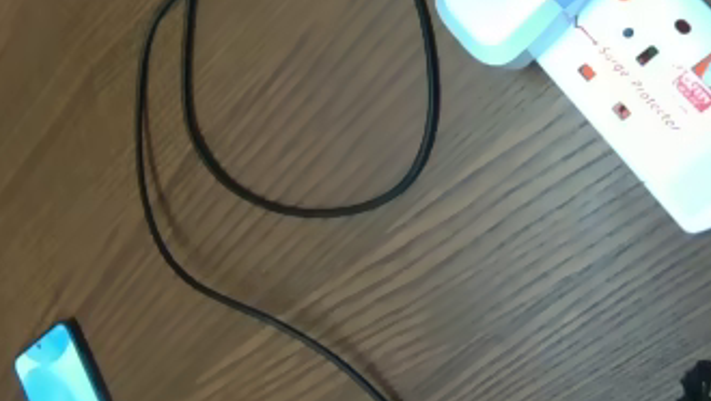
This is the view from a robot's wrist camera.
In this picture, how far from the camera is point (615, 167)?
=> ~32.5 cm
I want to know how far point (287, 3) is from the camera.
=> ~40.2 cm
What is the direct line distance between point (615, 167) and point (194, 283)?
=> ~26.0 cm
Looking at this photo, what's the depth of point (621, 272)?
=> ~32.7 cm
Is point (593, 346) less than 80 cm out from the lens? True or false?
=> true
